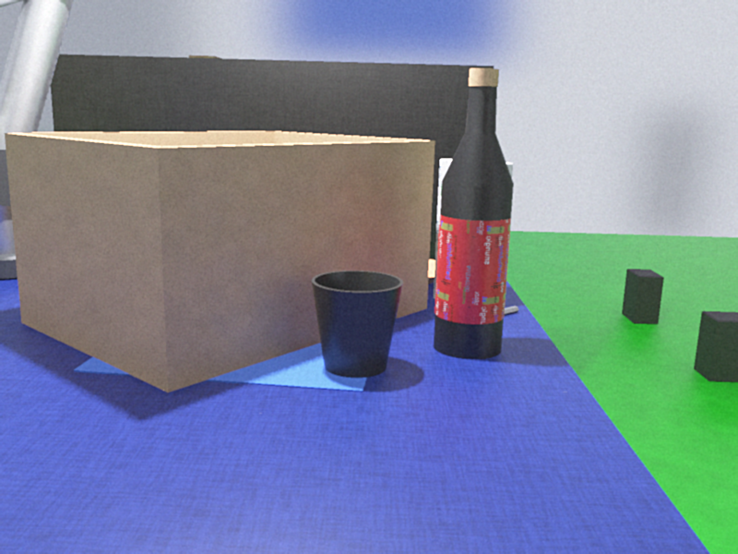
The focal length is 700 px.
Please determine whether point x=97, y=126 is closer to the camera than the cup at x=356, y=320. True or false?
false

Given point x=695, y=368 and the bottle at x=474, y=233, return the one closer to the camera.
the bottle at x=474, y=233

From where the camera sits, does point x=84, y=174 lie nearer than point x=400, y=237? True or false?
true

